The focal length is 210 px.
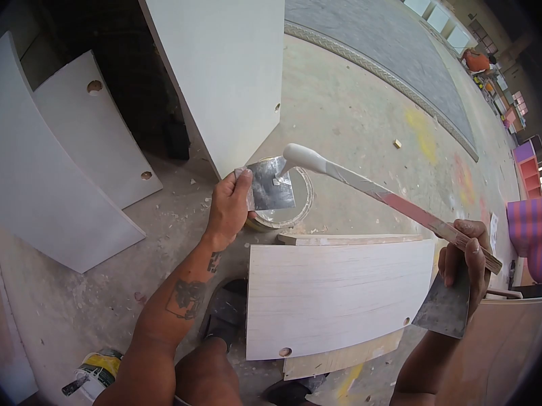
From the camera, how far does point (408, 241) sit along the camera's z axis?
0.552 metres

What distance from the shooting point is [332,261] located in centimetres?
48.5

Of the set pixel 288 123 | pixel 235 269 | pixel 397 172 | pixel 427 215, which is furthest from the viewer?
pixel 397 172

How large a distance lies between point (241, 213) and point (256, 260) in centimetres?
16.2

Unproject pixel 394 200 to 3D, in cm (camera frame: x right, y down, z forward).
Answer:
(13.4, -0.2, 19.7)

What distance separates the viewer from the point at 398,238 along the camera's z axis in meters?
0.548

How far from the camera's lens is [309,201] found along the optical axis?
476mm

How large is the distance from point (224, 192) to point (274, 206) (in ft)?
0.313

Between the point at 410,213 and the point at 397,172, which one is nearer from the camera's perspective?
the point at 410,213

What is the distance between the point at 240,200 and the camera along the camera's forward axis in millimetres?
328

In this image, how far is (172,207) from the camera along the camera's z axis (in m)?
0.590

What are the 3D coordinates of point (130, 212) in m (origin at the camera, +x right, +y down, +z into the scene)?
(-0.431, 0.032, 0.538)

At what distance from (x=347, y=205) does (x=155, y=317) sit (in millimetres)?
669

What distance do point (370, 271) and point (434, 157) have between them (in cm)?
93.3

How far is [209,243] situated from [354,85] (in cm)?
100.2

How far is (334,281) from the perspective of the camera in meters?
0.479

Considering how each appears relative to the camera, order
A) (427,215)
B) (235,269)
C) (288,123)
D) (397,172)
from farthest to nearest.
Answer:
1. (397,172)
2. (288,123)
3. (235,269)
4. (427,215)

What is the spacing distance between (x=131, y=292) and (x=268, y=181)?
54.9 centimetres

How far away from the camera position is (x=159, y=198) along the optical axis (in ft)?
1.905

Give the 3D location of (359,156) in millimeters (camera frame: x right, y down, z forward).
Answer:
(366, -190, 785)

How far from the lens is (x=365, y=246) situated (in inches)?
20.22
